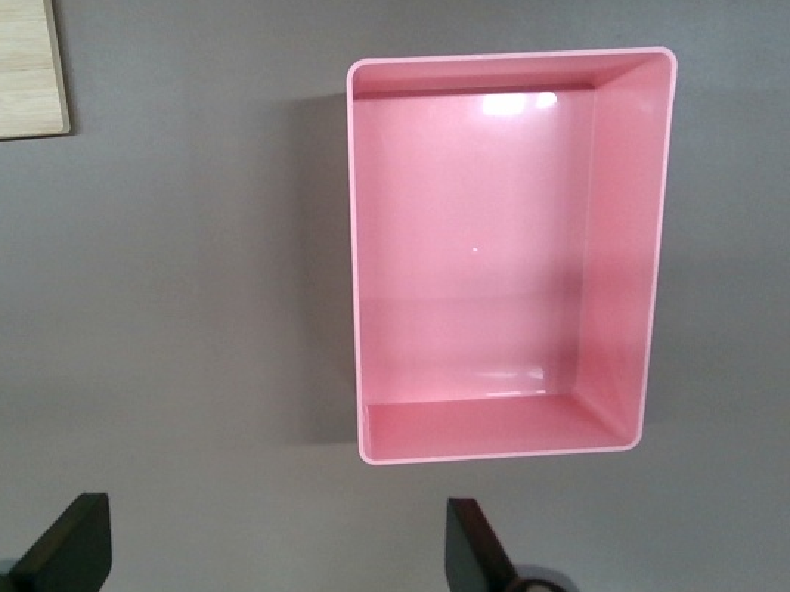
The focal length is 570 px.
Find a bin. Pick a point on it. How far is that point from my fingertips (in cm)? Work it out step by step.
Where the fingertips would meet: pixel (283, 508), depth ≈ 16.4 cm
Bin: pixel (505, 257), depth ≈ 54.2 cm
Ahead = object depth - fingertip depth = 54.2 - 16.4 = 37.8 cm
Right of the fingertips ≈ 18.6 cm
Down from the fingertips ≈ -10.1 cm
Distance = √(ahead² + right² + down²) = √(37.8² + 18.6² + (-10.1)²) = 43.3 cm
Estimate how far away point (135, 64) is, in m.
0.50
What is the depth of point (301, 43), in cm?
49.5
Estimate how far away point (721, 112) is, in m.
0.51
